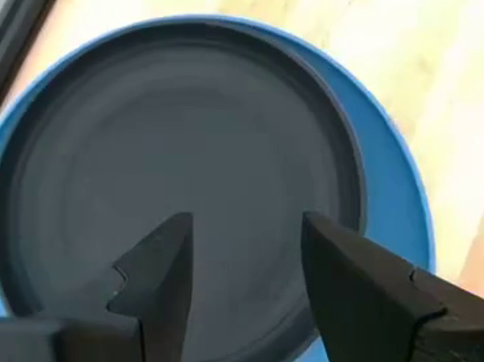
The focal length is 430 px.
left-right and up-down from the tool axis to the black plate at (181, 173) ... 2.7cm to the left and 3.4cm down
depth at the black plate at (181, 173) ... 24.7cm
